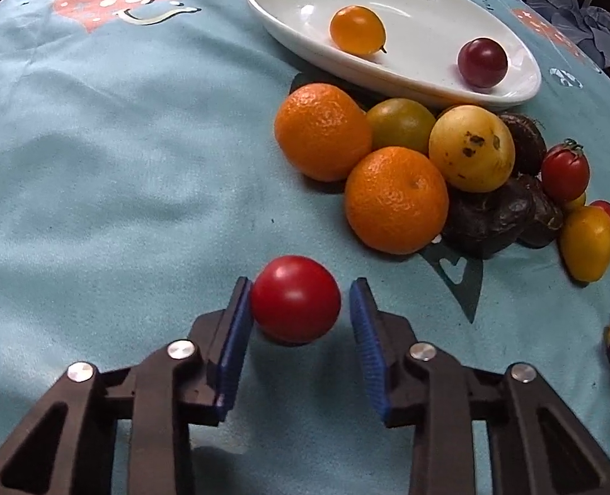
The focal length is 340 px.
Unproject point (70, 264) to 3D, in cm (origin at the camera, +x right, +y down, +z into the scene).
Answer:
(-10.1, 1.1, 12.3)

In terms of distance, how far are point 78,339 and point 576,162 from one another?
243mm

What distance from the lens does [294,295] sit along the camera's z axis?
0.108m

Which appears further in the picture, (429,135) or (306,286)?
(429,135)

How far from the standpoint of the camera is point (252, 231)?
0.144 meters

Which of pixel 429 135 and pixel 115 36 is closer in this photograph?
pixel 429 135

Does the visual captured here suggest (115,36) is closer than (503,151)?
No

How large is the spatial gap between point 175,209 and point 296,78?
10.9 centimetres

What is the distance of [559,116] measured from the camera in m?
0.234

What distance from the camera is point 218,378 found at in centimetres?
7.5

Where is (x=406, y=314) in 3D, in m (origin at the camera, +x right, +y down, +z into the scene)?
(0.041, 0.028, 0.134)

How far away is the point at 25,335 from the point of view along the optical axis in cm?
10.1

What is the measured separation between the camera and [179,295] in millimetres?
126

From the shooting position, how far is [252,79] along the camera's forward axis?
0.192 metres

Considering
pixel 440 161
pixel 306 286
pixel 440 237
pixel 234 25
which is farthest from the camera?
pixel 234 25

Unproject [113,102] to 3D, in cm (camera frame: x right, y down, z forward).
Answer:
(-11.5, -8.3, 16.8)

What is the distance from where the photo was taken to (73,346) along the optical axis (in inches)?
4.23

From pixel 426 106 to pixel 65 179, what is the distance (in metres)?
0.203

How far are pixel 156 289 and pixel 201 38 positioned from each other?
190 millimetres

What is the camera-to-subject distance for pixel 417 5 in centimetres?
28.5

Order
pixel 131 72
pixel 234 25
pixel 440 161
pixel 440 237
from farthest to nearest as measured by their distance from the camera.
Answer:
pixel 234 25 → pixel 131 72 → pixel 440 237 → pixel 440 161

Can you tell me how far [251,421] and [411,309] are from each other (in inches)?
2.99

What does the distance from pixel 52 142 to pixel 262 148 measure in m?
0.124
